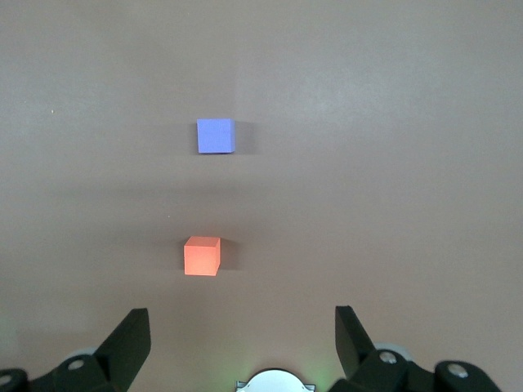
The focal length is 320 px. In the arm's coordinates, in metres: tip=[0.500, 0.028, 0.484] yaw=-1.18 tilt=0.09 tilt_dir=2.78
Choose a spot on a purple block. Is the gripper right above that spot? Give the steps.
Purple block: pixel (216, 136)
Where the gripper would land: (270, 183)
Error right in the image: about -0.095 m
Error up in the image: about 0.095 m
Image right, in the arm's axes = (cos(yaw), sin(yaw)) = (cos(-1.18), sin(-1.18)) = (0.381, -0.925)
Image up, in the arm's axes = (-sin(yaw), cos(yaw)) = (0.925, 0.381)
Move = error right * image right + error up * image up = -0.095 * (0.381, -0.925) + 0.095 * (0.925, 0.381) = (0.052, 0.124) m
Goal = tip + move = (0.500, 0.028) + (0.052, 0.124) = (0.552, 0.152) m
Distance to move = sqrt(0.052^2 + 0.124^2) = 0.134 m
Lined up (within 0.02 m)? 0.134 >= 0.02, so no
